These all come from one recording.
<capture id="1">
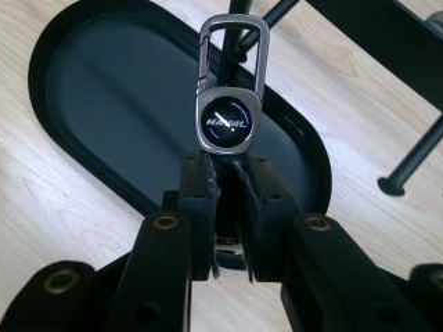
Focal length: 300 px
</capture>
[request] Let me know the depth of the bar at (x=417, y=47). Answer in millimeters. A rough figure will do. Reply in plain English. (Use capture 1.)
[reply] Roughly 102 millimetres.
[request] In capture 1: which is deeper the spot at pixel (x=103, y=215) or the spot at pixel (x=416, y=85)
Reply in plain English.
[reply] The spot at pixel (x=103, y=215) sits farther back.
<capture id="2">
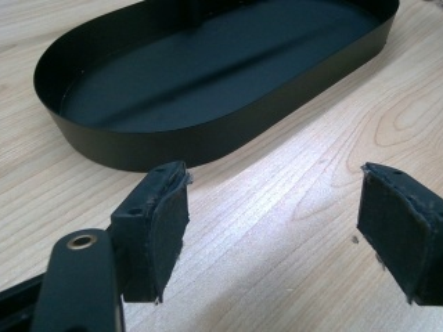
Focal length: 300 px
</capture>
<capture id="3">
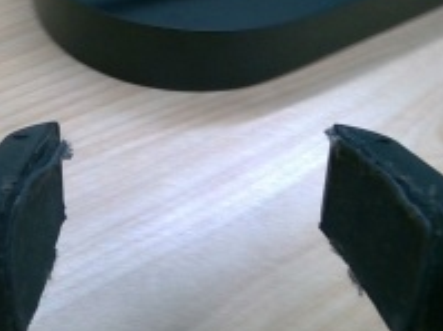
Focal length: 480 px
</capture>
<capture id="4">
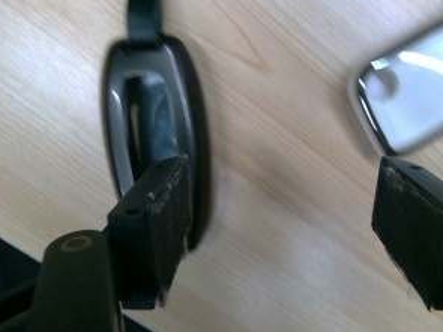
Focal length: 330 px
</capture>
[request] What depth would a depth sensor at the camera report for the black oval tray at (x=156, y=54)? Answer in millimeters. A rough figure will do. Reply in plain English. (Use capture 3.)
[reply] Somewhere near 177 millimetres.
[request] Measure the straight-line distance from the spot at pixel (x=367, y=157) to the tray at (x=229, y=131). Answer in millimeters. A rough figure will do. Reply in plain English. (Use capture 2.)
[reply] Looks like 82 millimetres.
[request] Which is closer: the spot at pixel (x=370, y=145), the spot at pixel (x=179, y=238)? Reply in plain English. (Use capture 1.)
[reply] The spot at pixel (x=179, y=238) is in front.
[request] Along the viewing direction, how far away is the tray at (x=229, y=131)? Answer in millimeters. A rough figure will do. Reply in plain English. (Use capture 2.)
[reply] Depth: 165 millimetres.
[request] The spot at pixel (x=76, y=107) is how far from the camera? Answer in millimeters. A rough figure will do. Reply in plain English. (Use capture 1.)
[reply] About 280 millimetres from the camera.
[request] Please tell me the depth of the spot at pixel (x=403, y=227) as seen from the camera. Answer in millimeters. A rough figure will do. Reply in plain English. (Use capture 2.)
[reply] Estimated at 73 millimetres.
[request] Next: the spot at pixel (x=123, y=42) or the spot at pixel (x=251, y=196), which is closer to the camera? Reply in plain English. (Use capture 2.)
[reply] It's the spot at pixel (x=251, y=196).
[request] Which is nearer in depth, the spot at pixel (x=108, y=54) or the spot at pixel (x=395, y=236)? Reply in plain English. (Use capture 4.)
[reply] The nearer one is the spot at pixel (x=395, y=236).
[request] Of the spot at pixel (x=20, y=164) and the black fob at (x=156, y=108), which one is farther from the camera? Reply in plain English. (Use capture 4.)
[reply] The more distant is the spot at pixel (x=20, y=164).
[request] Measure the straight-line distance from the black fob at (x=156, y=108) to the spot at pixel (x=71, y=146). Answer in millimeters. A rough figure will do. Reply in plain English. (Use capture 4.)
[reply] Around 47 millimetres, point to point.
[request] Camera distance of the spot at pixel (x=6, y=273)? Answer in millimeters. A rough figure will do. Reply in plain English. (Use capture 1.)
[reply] About 271 millimetres from the camera.
